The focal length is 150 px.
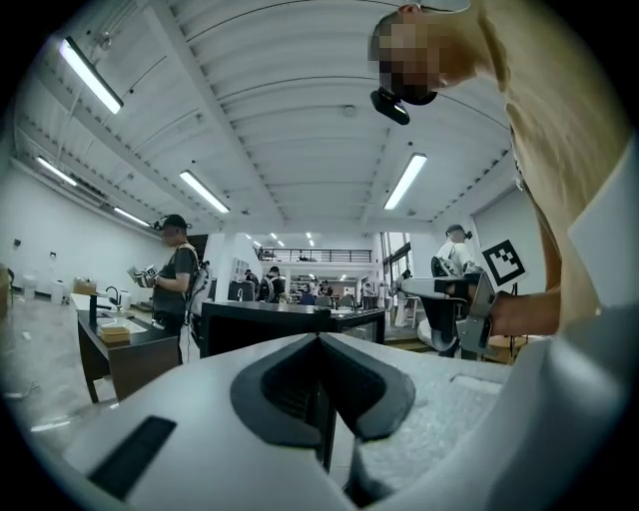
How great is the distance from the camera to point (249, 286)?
3510 millimetres

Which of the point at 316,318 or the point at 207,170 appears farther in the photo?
the point at 207,170

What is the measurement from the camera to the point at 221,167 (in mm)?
1916

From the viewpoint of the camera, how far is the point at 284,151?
1767 mm

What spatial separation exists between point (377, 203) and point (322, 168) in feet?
4.344

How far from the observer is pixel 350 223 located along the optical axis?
11.777ft

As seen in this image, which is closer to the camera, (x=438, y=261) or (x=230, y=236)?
(x=438, y=261)

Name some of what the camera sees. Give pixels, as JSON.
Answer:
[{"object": "fridge", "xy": [266, 323]}]

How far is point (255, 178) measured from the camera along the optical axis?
2.070 m

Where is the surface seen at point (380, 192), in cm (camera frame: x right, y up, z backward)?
(106.5, 113.4, -245.5)

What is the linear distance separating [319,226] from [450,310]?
3589mm

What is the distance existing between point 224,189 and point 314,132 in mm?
1974

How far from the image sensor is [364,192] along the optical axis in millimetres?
2559

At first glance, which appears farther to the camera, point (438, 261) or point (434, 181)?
point (434, 181)

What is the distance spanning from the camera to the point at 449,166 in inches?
65.83

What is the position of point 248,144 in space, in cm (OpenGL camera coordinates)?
(-95.5, 147.5, -160.8)

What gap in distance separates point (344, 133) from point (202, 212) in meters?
3.476

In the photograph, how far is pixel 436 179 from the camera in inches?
78.37
